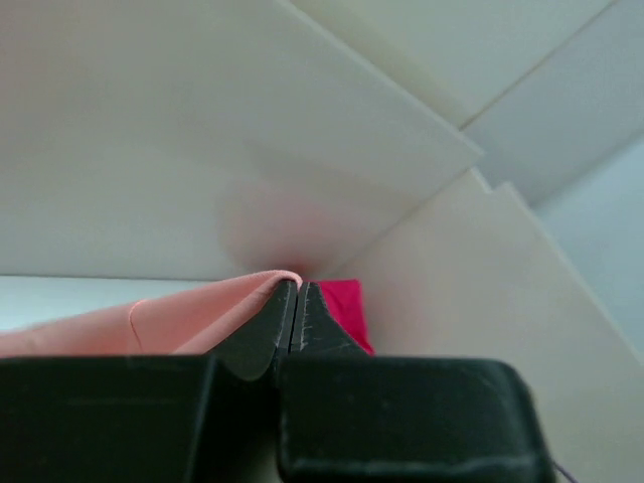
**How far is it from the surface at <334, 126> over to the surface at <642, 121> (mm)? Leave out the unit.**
1049

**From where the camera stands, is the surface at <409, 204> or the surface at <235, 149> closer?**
surface at <235, 149>

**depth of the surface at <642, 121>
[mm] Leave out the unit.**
1112

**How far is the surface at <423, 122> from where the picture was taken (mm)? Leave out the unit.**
688

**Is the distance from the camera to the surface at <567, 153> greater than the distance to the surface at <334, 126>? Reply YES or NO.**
YES

